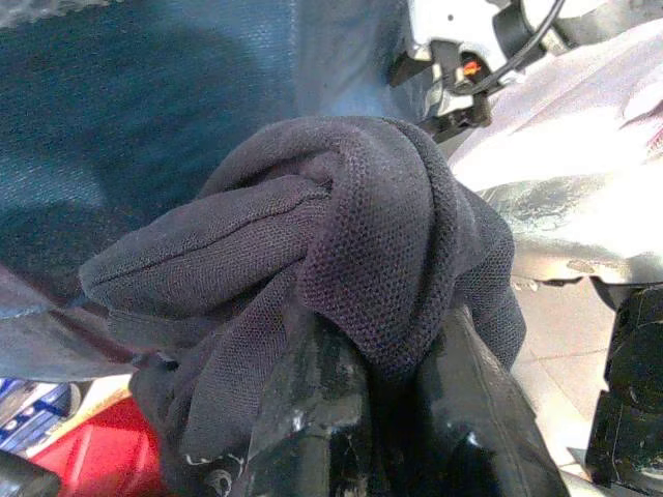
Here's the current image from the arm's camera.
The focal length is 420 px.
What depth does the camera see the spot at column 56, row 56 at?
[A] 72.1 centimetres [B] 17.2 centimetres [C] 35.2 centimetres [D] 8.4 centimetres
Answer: B
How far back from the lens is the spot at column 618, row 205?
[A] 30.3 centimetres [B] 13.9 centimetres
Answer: A
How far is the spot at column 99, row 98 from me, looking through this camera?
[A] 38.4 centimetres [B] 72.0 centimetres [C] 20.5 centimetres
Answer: C
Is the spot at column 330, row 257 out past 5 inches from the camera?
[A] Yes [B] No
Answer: B
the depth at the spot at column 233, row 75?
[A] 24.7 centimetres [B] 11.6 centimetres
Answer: A
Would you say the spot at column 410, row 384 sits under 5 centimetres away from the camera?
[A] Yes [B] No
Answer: B
